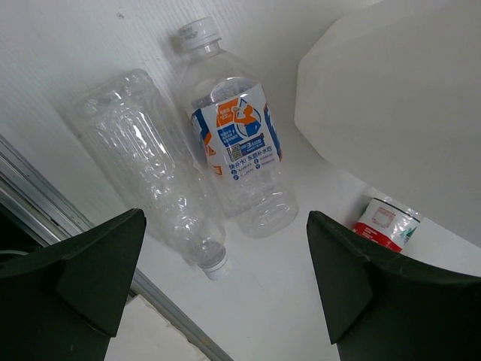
If you average the pixel positions of the bare bottle @ [150, 173] and the blue-and-white-label bottle @ [237, 143], is the result to the right or left of the bare bottle @ [150, 173]?
Answer: right
To bring the blue-and-white-label bottle @ [237, 143] into the middle of the view after focusing on the bare bottle @ [150, 173], should I tell the operator to pan left or right?
Answer: right
